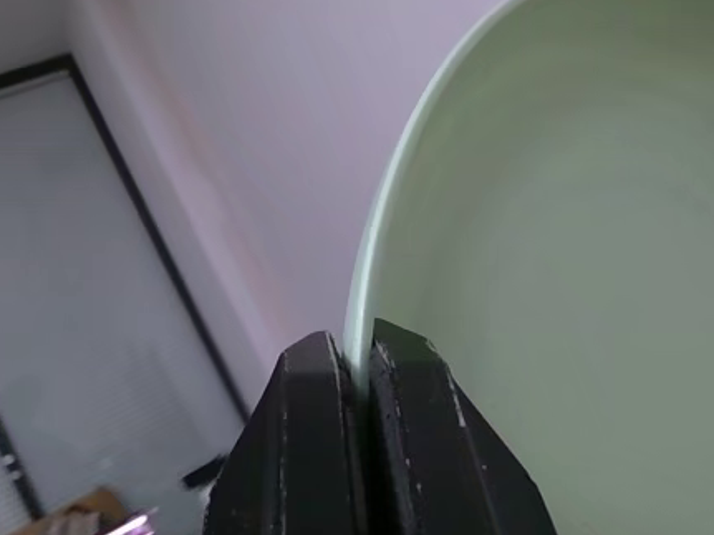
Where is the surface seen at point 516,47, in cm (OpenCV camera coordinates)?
(2.9, -4.0, 12.5)

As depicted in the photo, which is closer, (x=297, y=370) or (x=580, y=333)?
(x=297, y=370)

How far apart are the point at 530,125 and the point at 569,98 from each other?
0.013 m

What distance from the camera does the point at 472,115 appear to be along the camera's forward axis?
4.80 inches

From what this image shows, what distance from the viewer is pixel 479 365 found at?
12.4 centimetres

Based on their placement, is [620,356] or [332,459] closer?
[332,459]

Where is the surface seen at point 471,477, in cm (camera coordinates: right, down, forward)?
(1.1, 2.1, 6.6)

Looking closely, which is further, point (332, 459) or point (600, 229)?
point (600, 229)

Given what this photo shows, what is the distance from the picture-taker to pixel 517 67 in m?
0.128

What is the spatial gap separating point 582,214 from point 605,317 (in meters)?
0.022

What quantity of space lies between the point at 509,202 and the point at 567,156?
20 mm

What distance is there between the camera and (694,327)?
0.156 meters

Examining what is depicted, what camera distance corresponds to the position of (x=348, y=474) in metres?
0.063

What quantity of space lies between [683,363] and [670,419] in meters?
0.014

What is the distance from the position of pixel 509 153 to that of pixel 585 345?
1.65 inches

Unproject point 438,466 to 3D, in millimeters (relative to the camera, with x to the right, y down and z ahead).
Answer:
(8, 20, 66)

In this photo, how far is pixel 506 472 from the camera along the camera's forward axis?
6.7cm

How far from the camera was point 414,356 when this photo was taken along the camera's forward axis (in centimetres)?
7.9

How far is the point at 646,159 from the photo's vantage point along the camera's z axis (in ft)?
0.513

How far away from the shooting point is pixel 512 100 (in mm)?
130
